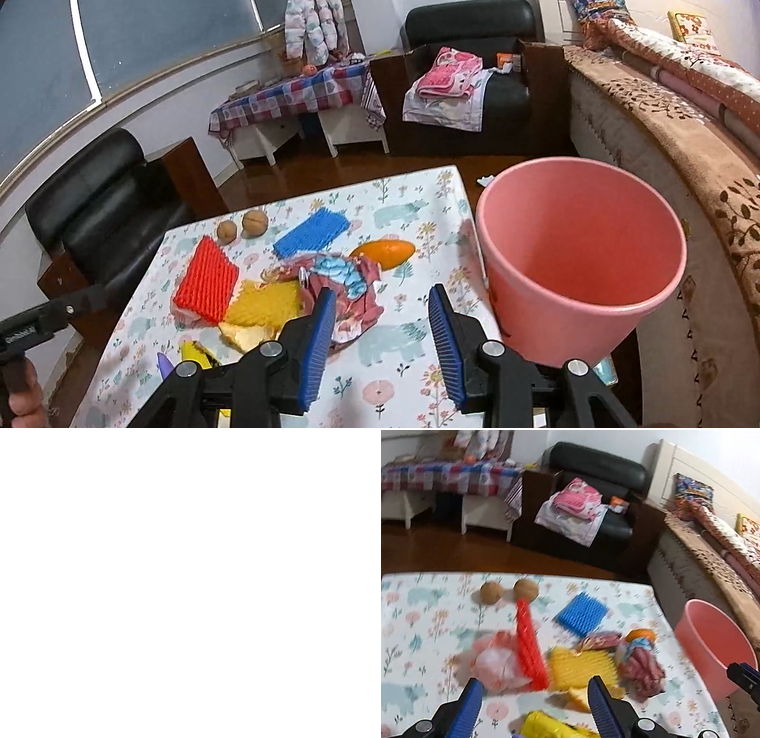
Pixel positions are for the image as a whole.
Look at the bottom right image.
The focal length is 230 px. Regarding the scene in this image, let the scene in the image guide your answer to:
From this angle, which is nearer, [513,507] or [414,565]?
[414,565]

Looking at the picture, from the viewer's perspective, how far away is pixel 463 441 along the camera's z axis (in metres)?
1.267

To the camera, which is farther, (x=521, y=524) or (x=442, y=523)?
(x=442, y=523)

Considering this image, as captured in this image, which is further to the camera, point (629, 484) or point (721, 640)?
point (629, 484)

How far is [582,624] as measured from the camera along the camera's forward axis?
0.336 meters

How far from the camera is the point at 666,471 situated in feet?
5.552

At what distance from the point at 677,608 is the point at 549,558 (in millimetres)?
875

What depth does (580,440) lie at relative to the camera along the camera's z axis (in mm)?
1742

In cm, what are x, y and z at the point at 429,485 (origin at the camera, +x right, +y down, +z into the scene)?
(-94.3, -75.3, 128.8)

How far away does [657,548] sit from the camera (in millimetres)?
1461

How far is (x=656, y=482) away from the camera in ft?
5.757

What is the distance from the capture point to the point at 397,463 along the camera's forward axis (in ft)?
4.316

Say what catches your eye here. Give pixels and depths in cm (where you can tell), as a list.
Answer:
- yellow wrapper (561, 734): 17.9 cm
- floral cloth (409, 632): 24.2 cm
- crumpled patterned wrapper (640, 666): 27.4 cm
- red foam net (529, 647)
- yellow foam net (576, 666)
- pink plastic bag (498, 662): 20.9 cm

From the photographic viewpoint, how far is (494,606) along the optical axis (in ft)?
1.076

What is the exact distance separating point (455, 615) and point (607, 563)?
4.348 feet

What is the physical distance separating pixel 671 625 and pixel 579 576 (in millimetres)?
631

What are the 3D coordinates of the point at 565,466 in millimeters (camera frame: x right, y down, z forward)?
(-11, -956, 1684)

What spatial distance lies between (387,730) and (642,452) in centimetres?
227.7
